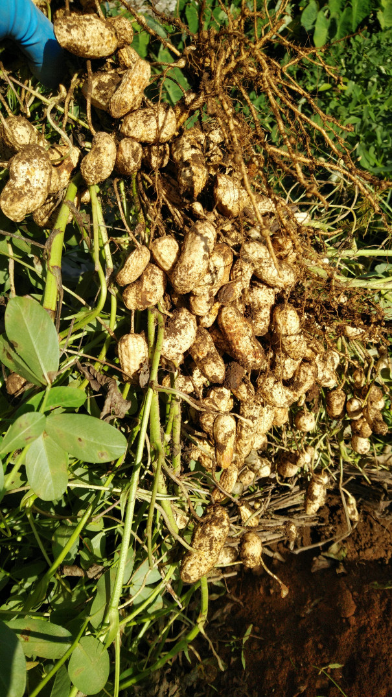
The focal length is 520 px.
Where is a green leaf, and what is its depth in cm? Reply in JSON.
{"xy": [33, 336], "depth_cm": 21.4}
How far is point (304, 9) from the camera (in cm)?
36.8
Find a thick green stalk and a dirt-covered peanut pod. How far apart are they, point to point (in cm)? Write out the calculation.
Thick green stalk: at (133, 483), depth ≈ 24.3 cm
Dirt-covered peanut pod: at (205, 544), depth ≈ 25.9 cm
Difference in the image plane ≈ 4.9 cm
Depth difference = 25.9 − 24.3 = 1.6 cm
Straight-line distance = √(difference in the image plane² + depth difference²) = √(4.9² + 1.6²) = 5.2 cm
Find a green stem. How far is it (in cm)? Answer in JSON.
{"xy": [57, 249], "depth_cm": 25.3}
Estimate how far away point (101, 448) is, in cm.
21.2
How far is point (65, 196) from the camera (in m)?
0.260
